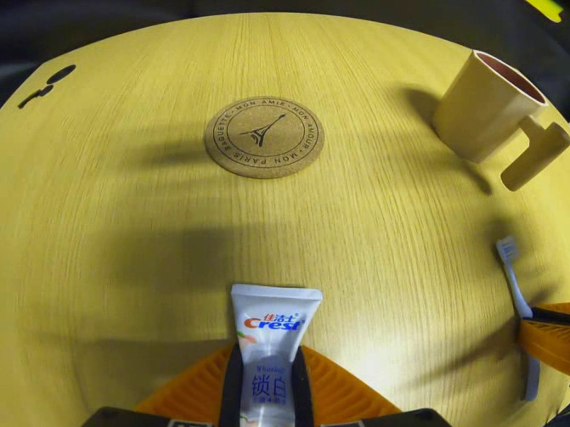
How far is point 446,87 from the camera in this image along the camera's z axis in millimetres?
279

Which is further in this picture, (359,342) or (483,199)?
(483,199)

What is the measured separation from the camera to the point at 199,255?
0.535 feet

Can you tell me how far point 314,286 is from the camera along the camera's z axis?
15.7 centimetres

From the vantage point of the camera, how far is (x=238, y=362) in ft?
0.370

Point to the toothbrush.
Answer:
[514,283]

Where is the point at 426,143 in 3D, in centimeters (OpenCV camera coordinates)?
(13.1, -7.6, 22.3)

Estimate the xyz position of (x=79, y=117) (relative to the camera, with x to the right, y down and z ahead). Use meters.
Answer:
(-0.224, -0.130, 0.222)

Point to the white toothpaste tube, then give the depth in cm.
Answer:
(273,328), 13.0 cm

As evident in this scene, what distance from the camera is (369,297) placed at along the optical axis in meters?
0.157

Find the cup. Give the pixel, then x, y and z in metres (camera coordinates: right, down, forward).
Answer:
[484, 115], at (0.158, -0.092, 0.160)

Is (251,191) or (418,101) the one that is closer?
(251,191)

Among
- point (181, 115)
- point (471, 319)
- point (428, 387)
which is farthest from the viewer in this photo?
point (181, 115)

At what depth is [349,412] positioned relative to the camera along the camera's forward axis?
0.239 ft

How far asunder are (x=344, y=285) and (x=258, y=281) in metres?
0.053

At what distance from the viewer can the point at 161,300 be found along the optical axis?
0.484 feet

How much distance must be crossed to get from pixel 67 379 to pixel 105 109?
0.291m

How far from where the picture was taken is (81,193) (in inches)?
7.06

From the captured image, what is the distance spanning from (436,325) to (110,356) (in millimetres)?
220

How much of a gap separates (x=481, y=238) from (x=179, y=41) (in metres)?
0.443

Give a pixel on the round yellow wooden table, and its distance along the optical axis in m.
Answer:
(86, 205), 0.175 m

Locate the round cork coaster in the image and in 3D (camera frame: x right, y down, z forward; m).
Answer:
(263, 138), at (-0.016, -0.068, 0.208)
